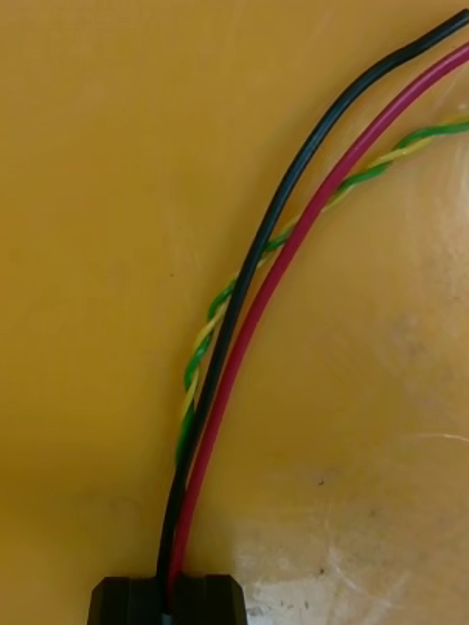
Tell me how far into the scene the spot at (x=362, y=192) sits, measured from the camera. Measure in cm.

approximately 8.5 centimeters

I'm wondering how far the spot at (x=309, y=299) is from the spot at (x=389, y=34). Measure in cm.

approximately 3.6 centimeters

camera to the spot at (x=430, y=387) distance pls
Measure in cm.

approximately 9.4 centimeters

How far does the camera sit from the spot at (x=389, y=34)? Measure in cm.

approximately 8.0 centimeters

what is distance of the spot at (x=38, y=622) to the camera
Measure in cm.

approximately 9.6 centimeters

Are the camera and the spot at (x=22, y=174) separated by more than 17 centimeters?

no

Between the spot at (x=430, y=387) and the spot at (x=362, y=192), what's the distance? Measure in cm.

approximately 3.1 centimeters

